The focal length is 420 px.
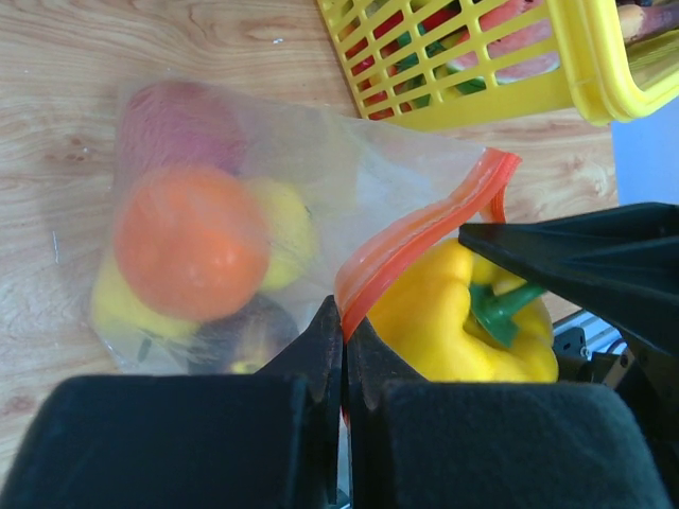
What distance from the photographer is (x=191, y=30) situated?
12.42 inches

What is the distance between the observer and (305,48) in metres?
0.36

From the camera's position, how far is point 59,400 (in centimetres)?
3.3

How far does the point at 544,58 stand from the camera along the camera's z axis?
217 mm

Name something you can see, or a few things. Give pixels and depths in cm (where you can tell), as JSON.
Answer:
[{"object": "clear zip-top bag", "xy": [318, 148]}, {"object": "red-orange zipper", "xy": [423, 228]}, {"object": "reddish fruit", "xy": [174, 122], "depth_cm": 30.5}]

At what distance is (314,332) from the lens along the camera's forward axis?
0.357 ft

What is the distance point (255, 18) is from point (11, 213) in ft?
0.77

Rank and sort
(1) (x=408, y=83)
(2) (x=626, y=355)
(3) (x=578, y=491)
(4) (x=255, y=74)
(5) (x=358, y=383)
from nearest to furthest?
(3) (x=578, y=491) < (5) (x=358, y=383) < (2) (x=626, y=355) < (1) (x=408, y=83) < (4) (x=255, y=74)

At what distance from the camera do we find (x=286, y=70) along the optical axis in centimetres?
35.6

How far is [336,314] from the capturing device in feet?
0.41

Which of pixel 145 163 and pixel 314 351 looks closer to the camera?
pixel 314 351

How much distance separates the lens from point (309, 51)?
1.201 ft

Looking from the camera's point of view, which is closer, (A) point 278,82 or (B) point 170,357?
(B) point 170,357

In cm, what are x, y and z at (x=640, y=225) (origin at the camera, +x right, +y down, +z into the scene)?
(11.3, -1.3, 15.7)

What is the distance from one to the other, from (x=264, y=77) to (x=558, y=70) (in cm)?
23.2

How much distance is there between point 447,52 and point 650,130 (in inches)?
21.73

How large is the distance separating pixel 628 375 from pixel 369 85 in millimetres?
293

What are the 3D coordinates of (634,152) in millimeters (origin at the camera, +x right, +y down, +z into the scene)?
(464, -170, 657)
